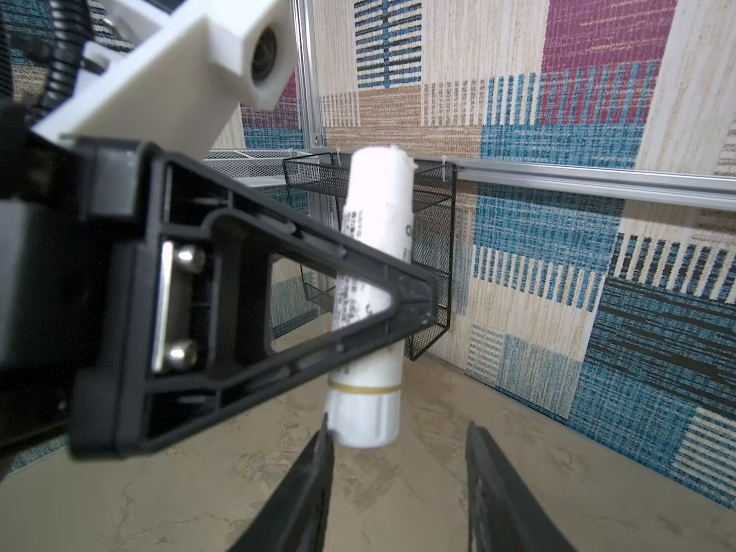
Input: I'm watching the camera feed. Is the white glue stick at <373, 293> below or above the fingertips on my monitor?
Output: Above
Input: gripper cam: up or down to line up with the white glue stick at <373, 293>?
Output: Up
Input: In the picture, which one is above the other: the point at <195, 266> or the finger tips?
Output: The point at <195, 266>
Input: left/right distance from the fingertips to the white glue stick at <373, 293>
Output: 0.007 m to the left
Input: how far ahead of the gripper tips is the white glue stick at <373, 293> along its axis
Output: Approx. 0.022 m
